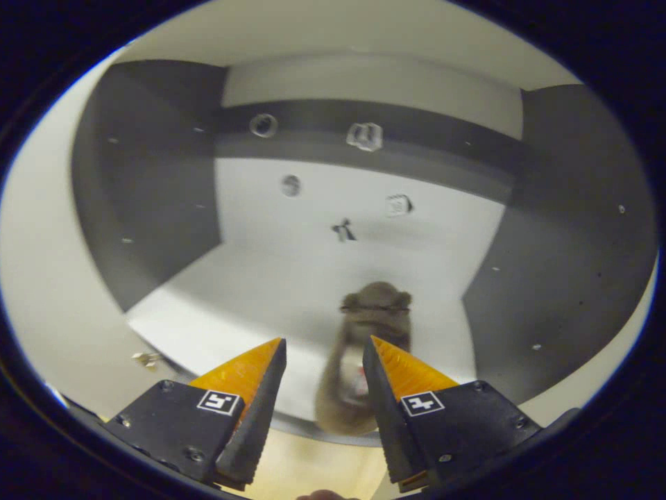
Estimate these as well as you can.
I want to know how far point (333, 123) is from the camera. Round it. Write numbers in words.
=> Twenty-eight centimetres.
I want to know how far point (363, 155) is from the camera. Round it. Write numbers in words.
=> Twenty-nine centimetres.
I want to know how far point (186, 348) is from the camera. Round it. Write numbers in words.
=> Twenty centimetres.
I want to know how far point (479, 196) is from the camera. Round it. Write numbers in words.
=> Twenty-seven centimetres.
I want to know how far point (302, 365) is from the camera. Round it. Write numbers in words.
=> Twenty-two centimetres.
